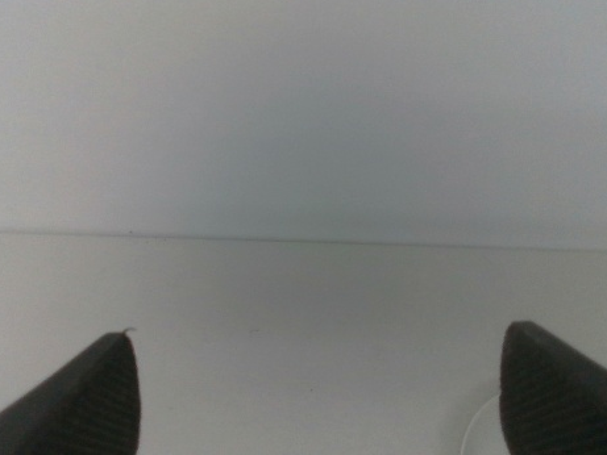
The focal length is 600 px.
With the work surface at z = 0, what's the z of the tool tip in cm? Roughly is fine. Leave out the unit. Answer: 33
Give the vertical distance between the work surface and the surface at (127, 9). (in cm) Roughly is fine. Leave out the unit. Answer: 22
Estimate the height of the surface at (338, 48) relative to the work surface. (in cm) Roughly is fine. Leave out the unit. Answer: 21
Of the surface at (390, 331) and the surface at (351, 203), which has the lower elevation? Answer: surface at (390, 331)
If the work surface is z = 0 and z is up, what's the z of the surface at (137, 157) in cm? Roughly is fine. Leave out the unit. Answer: 9
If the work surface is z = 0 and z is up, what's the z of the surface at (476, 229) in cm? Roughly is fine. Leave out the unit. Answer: 2
